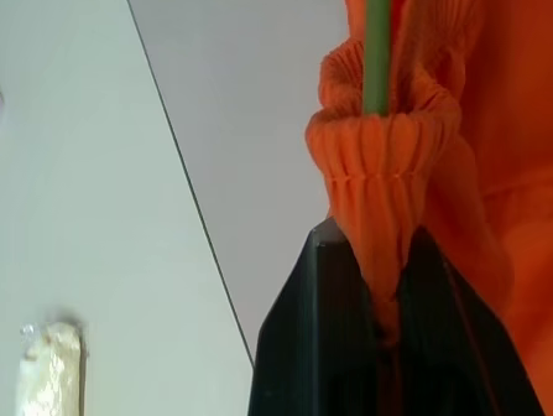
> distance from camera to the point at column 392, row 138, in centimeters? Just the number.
6.4
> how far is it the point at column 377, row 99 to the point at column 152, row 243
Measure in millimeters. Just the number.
311
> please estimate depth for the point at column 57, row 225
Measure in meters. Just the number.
0.444
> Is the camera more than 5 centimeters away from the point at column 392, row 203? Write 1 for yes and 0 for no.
1
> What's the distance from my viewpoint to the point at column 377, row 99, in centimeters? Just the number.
6.9
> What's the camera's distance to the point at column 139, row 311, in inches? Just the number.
14.5
